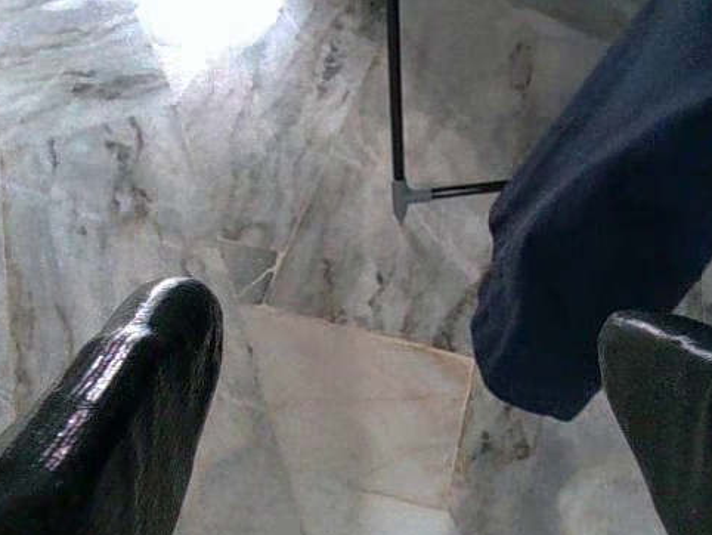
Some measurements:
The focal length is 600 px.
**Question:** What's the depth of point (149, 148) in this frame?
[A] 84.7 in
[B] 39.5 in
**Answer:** [B] 39.5 in

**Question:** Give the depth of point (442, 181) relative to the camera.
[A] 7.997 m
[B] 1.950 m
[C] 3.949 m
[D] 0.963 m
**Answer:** [D] 0.963 m

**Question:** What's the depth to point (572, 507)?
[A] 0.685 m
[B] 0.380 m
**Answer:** [A] 0.685 m

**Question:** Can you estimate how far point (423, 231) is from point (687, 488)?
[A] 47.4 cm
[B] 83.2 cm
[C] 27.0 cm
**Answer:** [B] 83.2 cm

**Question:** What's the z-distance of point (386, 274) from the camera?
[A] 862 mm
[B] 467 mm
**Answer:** [A] 862 mm

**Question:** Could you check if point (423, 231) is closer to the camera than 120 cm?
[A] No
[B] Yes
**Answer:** [B] Yes

